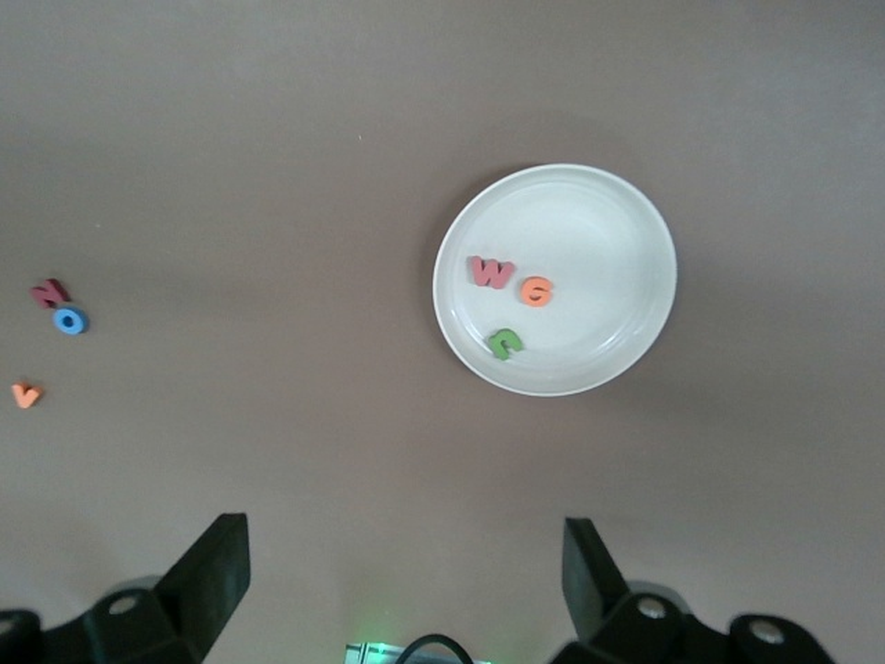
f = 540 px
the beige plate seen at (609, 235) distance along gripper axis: 28.8 cm
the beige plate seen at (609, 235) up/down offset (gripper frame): Up 10.8 cm
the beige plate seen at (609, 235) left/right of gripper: Right
